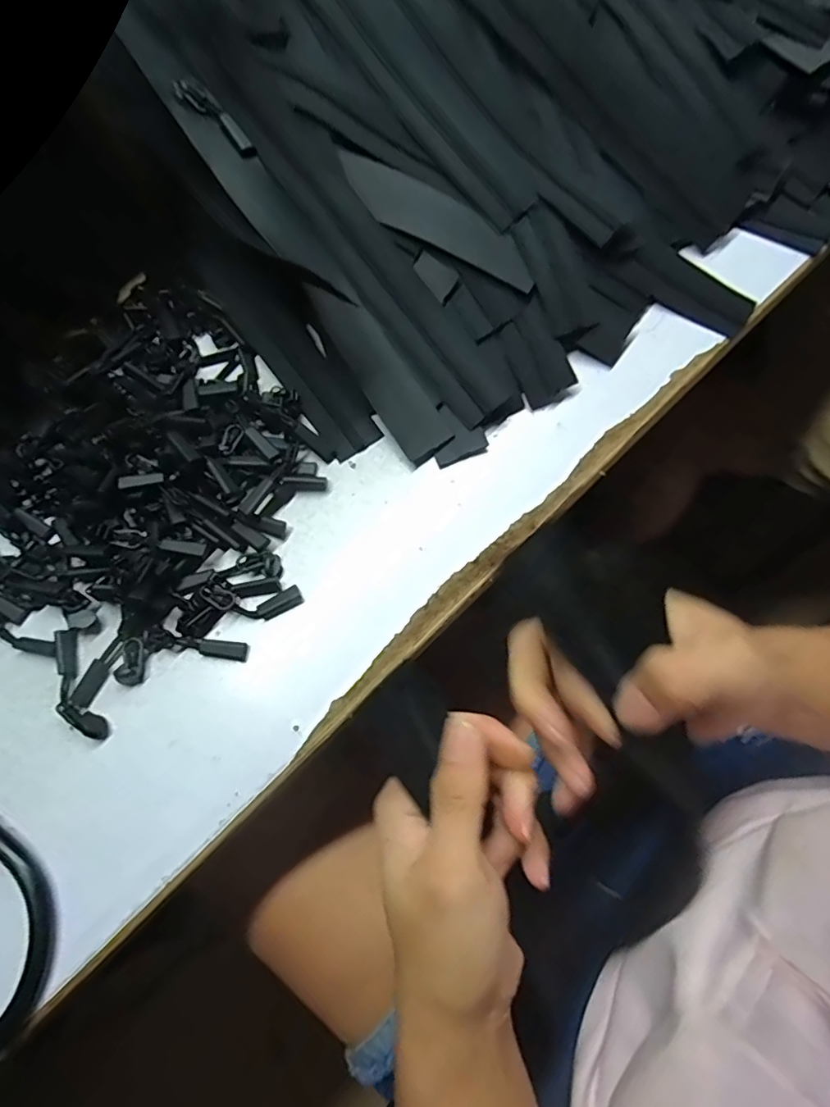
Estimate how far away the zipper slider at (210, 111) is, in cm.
30.5
